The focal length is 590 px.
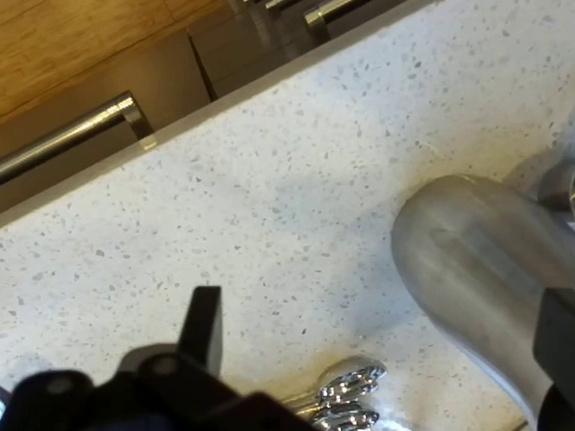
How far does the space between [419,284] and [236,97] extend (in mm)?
140

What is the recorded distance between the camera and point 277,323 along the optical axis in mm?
367

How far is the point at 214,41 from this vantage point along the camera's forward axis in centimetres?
69.6

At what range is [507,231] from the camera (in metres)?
0.28

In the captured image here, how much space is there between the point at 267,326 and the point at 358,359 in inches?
2.68

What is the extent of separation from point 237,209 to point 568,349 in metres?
0.22

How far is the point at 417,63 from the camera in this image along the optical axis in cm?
32.3

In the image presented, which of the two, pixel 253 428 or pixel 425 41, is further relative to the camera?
pixel 425 41

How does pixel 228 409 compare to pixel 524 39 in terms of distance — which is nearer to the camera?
pixel 228 409

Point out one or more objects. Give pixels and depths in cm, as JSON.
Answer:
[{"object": "silver cup", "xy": [484, 260], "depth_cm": 27.1}]

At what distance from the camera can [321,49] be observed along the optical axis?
1.087 ft

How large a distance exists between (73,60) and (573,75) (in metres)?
1.04

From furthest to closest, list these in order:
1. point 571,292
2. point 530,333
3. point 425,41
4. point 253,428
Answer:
point 425,41
point 530,333
point 571,292
point 253,428

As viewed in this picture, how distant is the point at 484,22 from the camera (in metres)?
0.32

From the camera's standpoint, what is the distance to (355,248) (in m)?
0.36

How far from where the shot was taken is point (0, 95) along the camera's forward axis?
3.816 feet

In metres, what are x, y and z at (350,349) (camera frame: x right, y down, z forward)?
(0.041, 0.089, 0.386)

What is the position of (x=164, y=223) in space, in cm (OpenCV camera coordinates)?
(-7.0, 0.5, 32.8)
